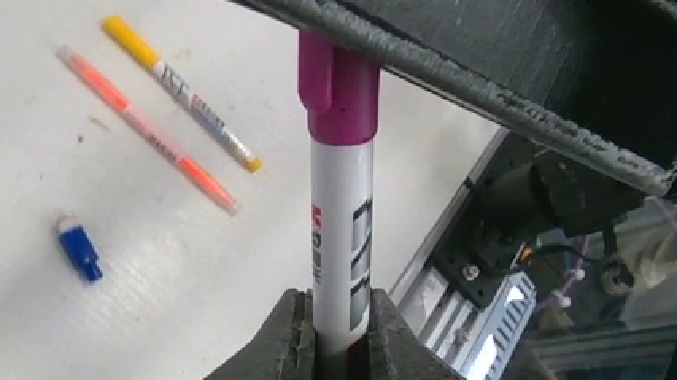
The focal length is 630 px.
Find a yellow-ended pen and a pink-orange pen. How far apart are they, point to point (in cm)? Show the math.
Yellow-ended pen: pixel (113, 24), depth ~ 41.4 cm
Pink-orange pen: pixel (89, 75), depth ~ 39.9 cm
Gap in the image plane ~ 3.9 cm
Depth gap = 41.4 - 39.9 = 1.5 cm
Total distance = sqrt(gap in the image plane**2 + depth gap**2) = sqrt(3.9**2 + 1.5**2) = 4.2 cm
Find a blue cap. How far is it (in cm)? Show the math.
Pixel: (81, 255)
Opposite edges: (68, 228), (95, 280)
Size in pixels = sqrt((95 - 68)**2 + (280 - 228)**2) = 59 px
Real size ~ 3.4 cm
Distance = focal length * real size / size in pixels = 630 * 3.4 / 59 = 36.3 cm
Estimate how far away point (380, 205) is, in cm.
50.8
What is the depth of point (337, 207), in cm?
10.4
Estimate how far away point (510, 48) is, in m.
0.09
